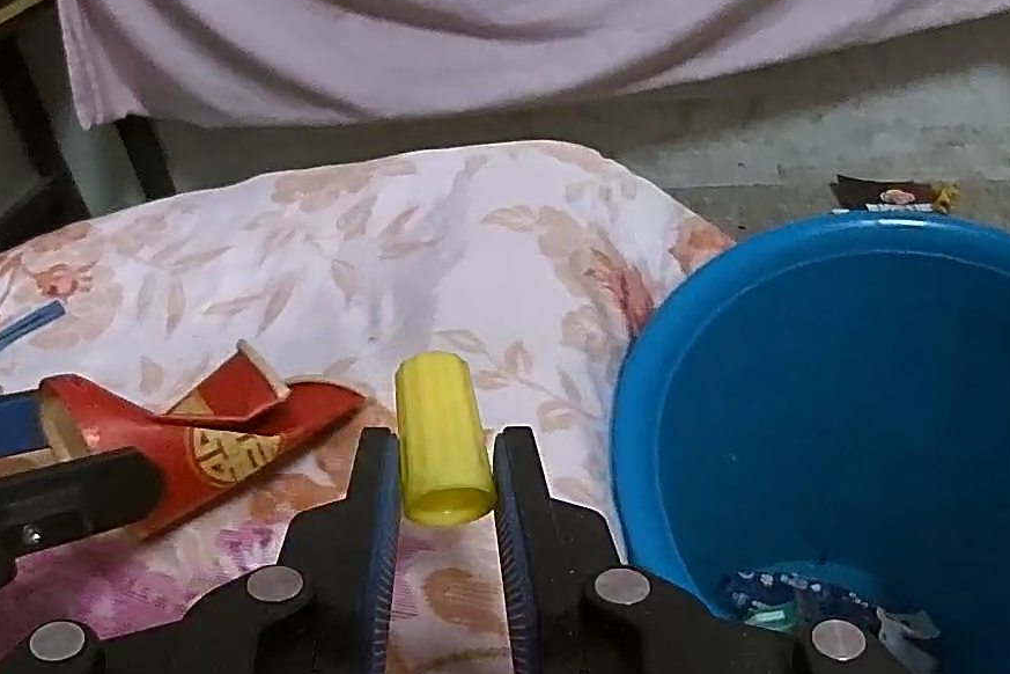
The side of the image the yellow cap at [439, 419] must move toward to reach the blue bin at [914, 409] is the right.
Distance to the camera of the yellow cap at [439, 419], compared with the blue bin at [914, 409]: closer.
